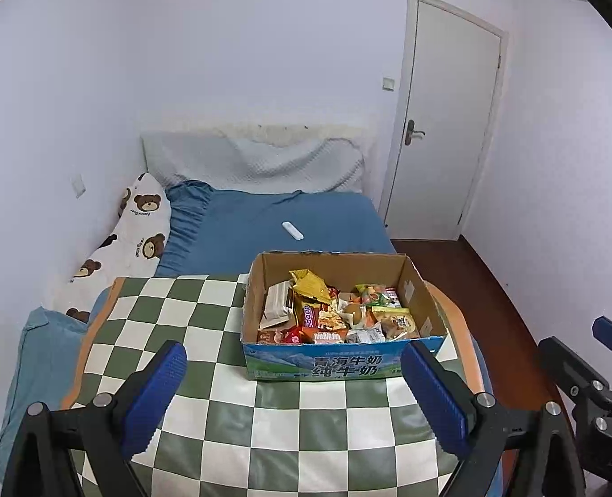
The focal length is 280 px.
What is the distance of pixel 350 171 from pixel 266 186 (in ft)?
1.82

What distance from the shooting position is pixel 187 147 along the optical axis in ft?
5.09

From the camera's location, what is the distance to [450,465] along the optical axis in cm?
30.4

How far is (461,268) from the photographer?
2006mm

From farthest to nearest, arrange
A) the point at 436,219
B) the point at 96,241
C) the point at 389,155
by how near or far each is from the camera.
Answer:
the point at 436,219
the point at 389,155
the point at 96,241

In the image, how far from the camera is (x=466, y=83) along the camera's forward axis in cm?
147.4

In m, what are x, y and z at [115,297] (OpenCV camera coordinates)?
(-0.476, 0.119, 0.565)

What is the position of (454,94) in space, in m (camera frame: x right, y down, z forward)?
(1.064, -1.100, 1.534)

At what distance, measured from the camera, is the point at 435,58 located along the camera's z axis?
54.10 inches

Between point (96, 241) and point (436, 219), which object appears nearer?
point (96, 241)

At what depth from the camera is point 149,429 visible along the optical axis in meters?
0.07

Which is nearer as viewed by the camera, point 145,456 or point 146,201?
point 145,456

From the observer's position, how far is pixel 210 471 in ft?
1.01

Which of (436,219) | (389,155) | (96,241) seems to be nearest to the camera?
(96,241)

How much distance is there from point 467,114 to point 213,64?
1.77 metres

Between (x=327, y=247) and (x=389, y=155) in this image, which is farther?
(x=389, y=155)

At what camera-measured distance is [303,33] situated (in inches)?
50.05

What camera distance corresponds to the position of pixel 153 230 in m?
1.24

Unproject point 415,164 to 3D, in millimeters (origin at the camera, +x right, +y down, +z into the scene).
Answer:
(812, -626, 1860)

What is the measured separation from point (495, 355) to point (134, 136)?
103.31 inches

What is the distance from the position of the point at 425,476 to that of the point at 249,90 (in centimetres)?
184.0

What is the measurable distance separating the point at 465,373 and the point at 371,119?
1640 mm

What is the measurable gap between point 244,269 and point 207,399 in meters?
0.81
